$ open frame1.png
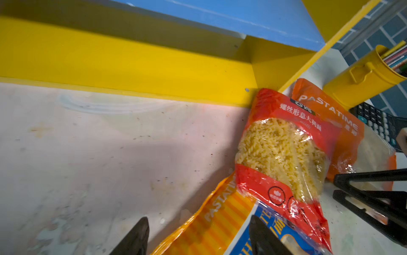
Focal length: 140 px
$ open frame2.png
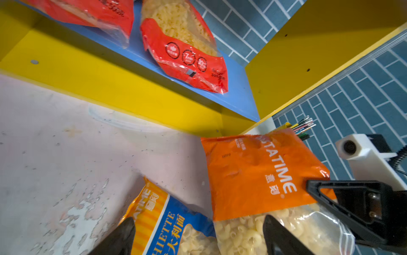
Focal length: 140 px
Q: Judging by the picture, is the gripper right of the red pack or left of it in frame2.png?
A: right
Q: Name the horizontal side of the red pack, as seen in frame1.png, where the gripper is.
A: left
